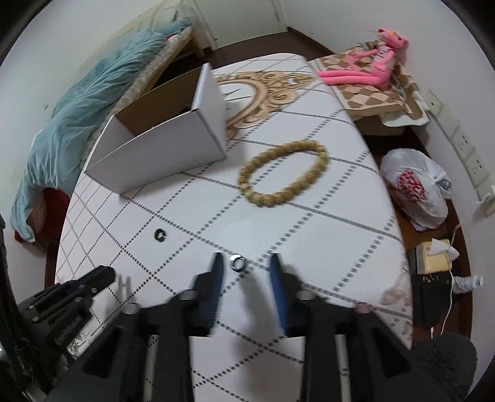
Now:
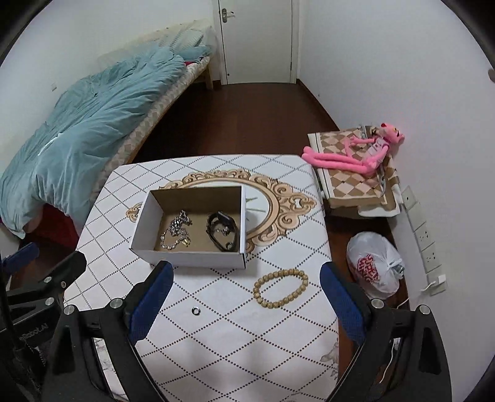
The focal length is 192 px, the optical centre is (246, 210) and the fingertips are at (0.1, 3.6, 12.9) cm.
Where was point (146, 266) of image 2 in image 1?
[116, 199]
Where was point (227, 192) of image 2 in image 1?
[188, 78]
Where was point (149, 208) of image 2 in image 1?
[111, 130]
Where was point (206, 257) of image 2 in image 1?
[156, 139]
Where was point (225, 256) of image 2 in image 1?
[177, 125]
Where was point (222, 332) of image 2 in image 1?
[195, 260]
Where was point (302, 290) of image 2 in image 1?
[322, 170]
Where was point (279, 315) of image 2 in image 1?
[289, 217]
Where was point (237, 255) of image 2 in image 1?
[191, 116]
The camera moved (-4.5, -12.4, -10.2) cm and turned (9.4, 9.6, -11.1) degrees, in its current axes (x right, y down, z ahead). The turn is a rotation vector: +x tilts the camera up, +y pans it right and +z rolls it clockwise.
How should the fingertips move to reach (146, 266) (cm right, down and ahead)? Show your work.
Match in image 1: (116, 199)
Lens distortion: too large to triangulate
Estimated depth ≈ 30.8 cm
Right of the camera ≈ -18.4 cm
Down from the camera ≈ 10.3 cm
Offset = (right, down, depth) − fingertips = (-18.4, 10.3, 30.8) − (0.1, 3.6, 12.9) = (-18.5, 6.7, 17.9) cm
If I closed now, would that point be between the fingertips? no
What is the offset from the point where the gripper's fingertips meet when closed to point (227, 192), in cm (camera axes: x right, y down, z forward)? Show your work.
Match in image 1: (188, 78)
Lens distortion: too large to triangulate
Estimated depth ≈ 32.2 cm
Right of the camera = (x − centre x) × depth ÷ focal length = (227 − 246) × 32.2 ÷ 192 = -3.2 cm
Down from the camera = (y − centre y) × depth ÷ focal length = (192 − 210) × 32.2 ÷ 192 = -3.0 cm
Offset = (right, down, depth) − fingertips = (-3.2, -3.0, 32.2) − (0.1, 3.6, 12.9) = (-3.3, -6.6, 19.3) cm
If I closed now, would that point be between the fingertips? no
